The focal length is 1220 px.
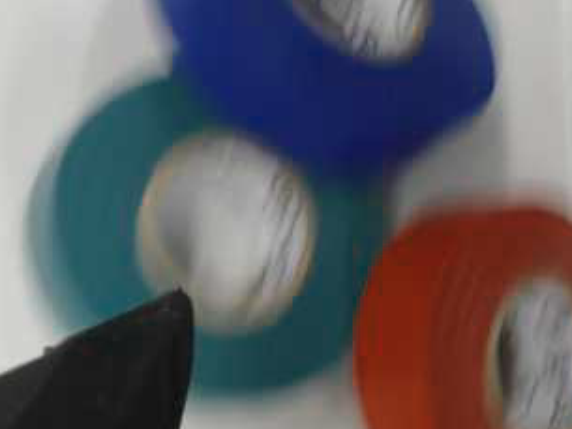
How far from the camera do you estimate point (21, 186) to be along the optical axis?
9.47 inches

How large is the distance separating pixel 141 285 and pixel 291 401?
0.161 ft

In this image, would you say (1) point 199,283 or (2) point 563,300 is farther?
(2) point 563,300

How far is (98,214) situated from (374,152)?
2.21 inches

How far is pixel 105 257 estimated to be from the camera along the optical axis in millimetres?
225

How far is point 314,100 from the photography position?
235 mm

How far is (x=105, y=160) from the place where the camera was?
0.752 feet

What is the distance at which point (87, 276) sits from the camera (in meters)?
0.223

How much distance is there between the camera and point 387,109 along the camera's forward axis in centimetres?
23.6

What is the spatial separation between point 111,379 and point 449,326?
0.446 ft

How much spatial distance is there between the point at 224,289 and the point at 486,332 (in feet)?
0.174

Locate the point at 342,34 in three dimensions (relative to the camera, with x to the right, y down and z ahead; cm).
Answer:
(1.1, -3.4, 23.7)

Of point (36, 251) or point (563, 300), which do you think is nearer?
point (36, 251)

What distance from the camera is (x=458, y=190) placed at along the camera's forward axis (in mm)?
289

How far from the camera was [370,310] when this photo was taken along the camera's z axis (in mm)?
244

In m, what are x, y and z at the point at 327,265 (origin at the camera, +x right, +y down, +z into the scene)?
(0.008, 0.010, 0.247)

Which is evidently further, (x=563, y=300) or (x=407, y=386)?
(x=563, y=300)

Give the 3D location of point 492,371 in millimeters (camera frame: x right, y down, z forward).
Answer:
(41, 31, 245)

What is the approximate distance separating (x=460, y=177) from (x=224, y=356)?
0.087m

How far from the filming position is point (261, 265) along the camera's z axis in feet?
0.803
